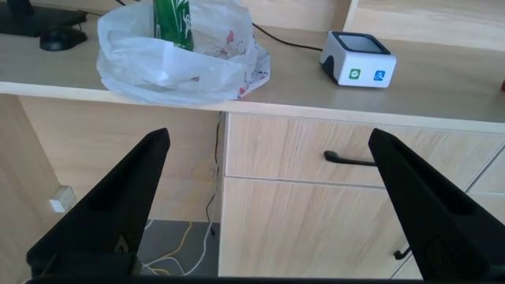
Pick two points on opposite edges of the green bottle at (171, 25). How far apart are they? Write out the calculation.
Real span: about 5.6 cm
Endpoints: (155, 26), (190, 24)
Span in pixels = sqrt((190 - 155)^2 + (26 - 24)^2) = 35 px
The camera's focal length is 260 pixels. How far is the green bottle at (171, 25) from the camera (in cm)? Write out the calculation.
Depth = focal length * real span / span in pixels = 260 * 5.6 / 35 = 41.6 cm
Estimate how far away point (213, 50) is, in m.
0.497
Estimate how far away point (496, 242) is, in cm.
6.9
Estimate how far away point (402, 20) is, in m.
0.729
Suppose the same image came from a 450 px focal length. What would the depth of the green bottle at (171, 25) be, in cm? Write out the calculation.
Depth = focal length * real span / span in pixels = 450 * 5.6 / 35 = 72.0 cm
